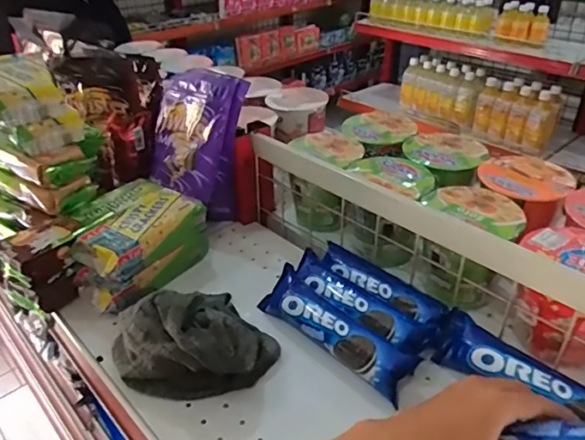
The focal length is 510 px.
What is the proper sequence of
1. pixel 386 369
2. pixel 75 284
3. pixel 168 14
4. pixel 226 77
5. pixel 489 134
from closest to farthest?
pixel 386 369, pixel 75 284, pixel 226 77, pixel 489 134, pixel 168 14

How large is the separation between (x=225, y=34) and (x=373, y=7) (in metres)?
0.917

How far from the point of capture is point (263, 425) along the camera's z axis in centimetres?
45.9

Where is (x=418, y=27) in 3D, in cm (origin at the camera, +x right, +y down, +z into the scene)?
(45.6, -69.5, 183.2)

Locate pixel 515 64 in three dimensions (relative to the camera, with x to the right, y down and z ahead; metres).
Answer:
(0.809, -0.564, 1.830)

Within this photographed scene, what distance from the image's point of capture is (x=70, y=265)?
23.40 inches

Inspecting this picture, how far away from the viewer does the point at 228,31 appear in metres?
2.549

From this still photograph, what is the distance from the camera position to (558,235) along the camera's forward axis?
20.30 inches

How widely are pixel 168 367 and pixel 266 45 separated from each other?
249.3cm

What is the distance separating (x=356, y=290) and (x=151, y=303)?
8.55 inches

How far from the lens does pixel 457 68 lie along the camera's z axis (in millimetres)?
1764

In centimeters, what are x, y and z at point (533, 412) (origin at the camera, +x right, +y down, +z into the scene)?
(17.9, 14.3, 37.6)

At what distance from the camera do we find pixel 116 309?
573 millimetres

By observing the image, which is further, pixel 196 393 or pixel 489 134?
pixel 489 134

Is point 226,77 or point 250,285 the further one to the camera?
point 226,77

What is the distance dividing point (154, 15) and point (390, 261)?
7.637ft

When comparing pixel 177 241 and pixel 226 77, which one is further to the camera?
pixel 226 77

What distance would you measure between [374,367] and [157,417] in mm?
210

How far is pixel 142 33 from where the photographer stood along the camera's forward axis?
7.358 feet

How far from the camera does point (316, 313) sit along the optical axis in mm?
525

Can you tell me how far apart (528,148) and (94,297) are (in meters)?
1.445

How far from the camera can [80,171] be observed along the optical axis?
0.638 metres

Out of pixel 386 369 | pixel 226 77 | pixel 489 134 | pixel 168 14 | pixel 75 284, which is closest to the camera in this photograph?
pixel 386 369
